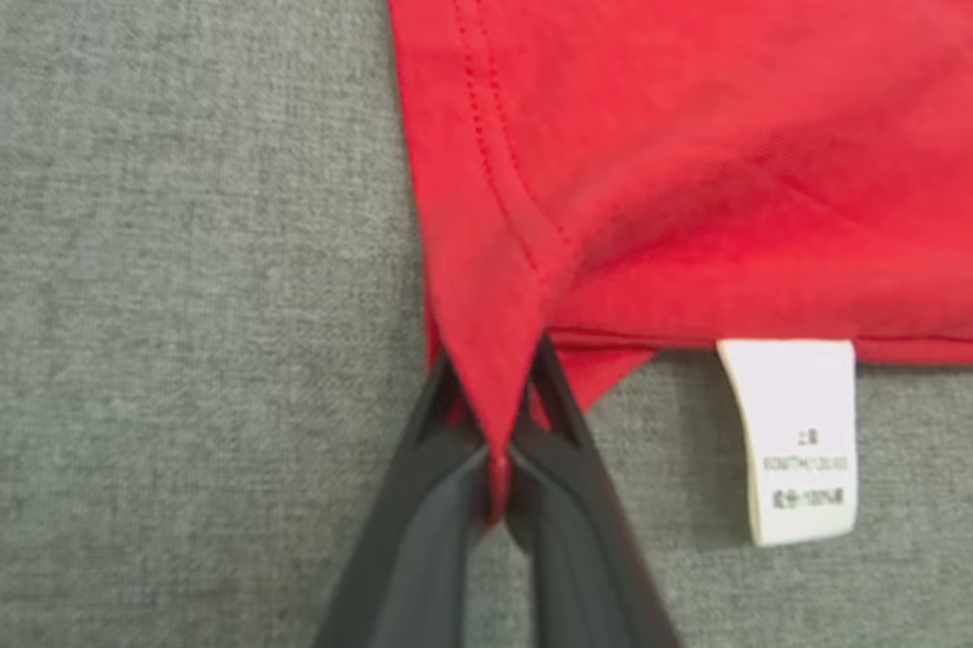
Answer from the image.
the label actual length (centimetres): 3.2
